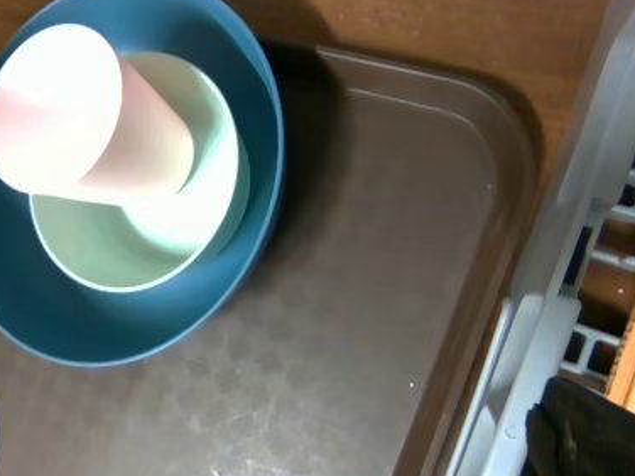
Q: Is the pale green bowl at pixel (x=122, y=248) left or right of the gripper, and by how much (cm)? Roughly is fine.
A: left 7
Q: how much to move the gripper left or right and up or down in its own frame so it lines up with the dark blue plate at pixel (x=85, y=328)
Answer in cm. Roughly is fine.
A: left 9, down 10
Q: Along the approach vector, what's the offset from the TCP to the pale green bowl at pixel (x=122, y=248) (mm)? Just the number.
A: 196
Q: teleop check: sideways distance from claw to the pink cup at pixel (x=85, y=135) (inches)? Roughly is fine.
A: left 3
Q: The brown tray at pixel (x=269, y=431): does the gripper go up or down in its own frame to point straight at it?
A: down
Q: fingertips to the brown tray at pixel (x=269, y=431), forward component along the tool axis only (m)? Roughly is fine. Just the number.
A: 0.13
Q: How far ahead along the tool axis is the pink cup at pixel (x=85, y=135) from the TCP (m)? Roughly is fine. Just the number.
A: 0.15
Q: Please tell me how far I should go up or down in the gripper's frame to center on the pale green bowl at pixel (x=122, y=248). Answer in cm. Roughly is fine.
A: down 6
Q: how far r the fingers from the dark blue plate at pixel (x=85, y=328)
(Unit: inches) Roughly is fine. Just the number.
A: 9
